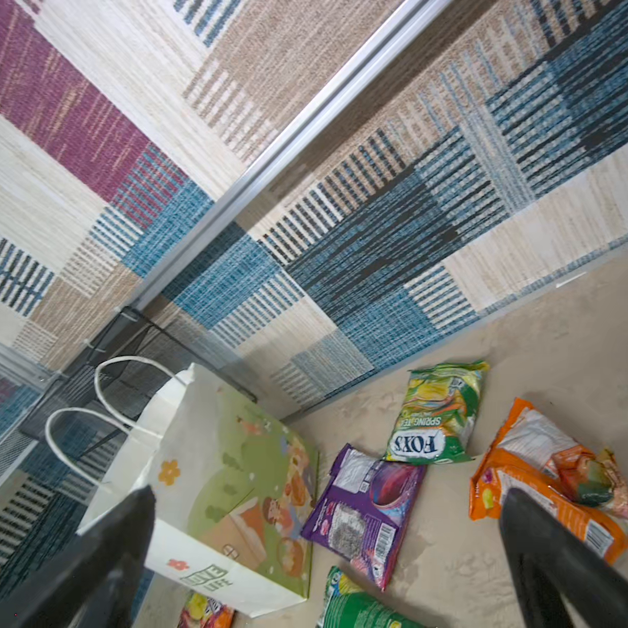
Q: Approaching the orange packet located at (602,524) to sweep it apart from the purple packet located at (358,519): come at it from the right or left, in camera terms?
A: Left.
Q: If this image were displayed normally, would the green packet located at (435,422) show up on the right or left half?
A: Right.
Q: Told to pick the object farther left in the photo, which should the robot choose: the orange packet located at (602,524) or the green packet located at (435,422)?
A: The green packet.
